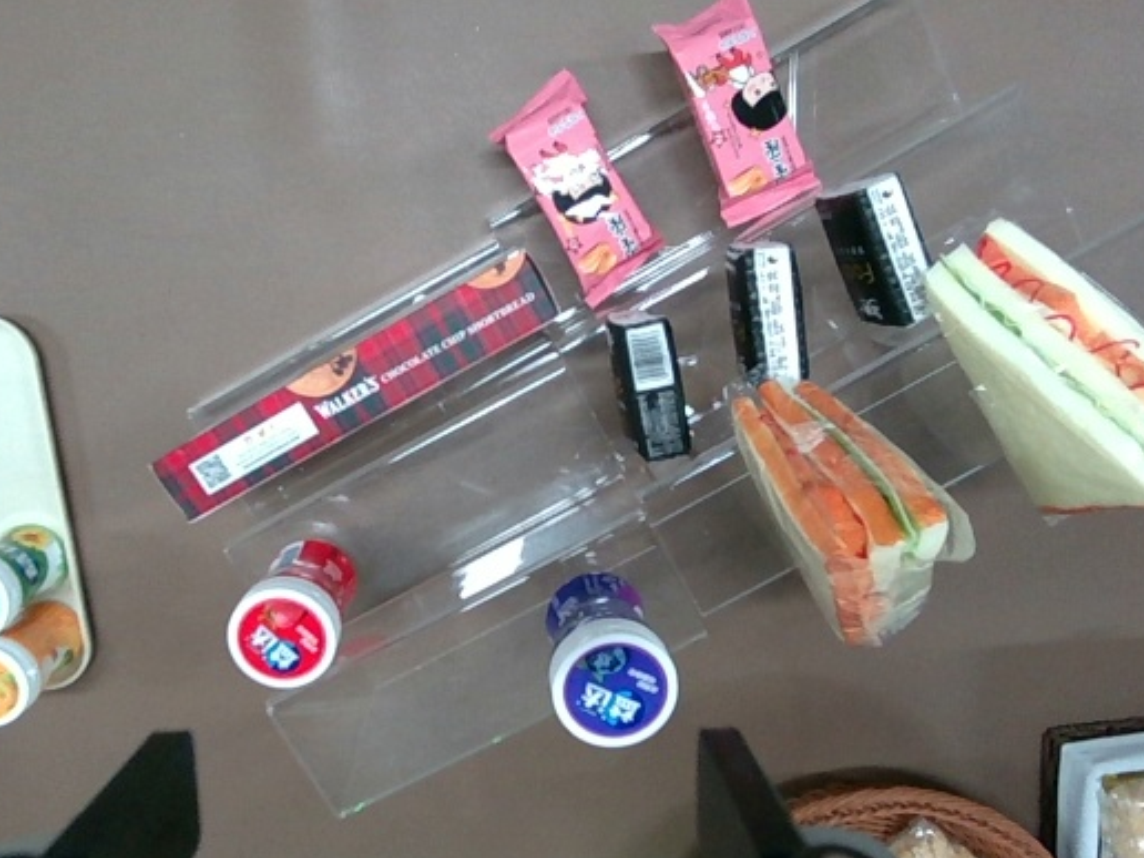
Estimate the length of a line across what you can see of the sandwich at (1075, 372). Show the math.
True size: about 8.0 cm
Endpoints: (1004, 453), (1128, 313)
Size in the image = sqrt((1128 - 1004)^2 + (453 - 313)^2) = 187 px
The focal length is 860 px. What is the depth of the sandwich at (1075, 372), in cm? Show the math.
Depth = focal length * true size / size in the image = 860 * 8.0 / 187 = 36.8 cm
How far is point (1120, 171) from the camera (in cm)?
54.9
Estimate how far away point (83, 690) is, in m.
0.614
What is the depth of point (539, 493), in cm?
58.5
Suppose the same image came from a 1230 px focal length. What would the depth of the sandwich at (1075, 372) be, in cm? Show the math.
Depth = focal length * true size / size in the image = 1230 * 8.0 / 187 = 52.6 cm
